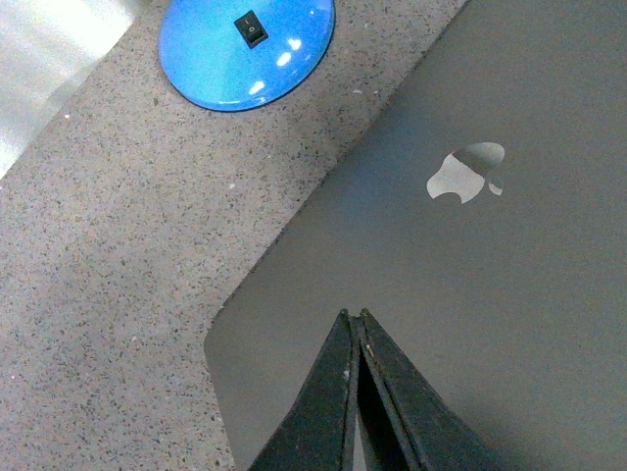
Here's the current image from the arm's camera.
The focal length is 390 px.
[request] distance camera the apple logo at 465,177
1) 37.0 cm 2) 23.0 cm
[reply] 2
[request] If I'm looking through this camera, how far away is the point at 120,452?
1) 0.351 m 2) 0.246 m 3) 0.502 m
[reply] 2
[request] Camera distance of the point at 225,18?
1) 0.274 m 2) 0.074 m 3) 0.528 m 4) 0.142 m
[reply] 1
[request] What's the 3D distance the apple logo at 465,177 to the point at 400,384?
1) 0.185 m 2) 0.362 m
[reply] 1
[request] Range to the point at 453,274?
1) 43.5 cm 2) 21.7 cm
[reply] 2
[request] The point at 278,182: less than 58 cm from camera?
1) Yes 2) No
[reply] 1
